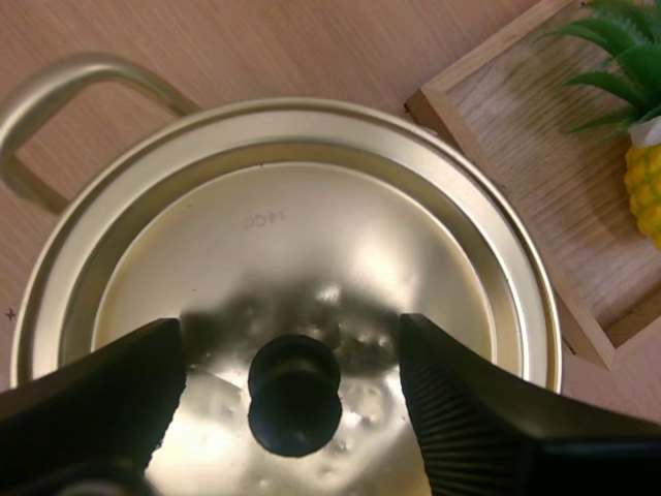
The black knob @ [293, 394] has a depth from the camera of 10 centimeters.
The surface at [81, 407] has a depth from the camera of 8 centimeters.
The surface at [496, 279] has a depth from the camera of 13 centimeters.
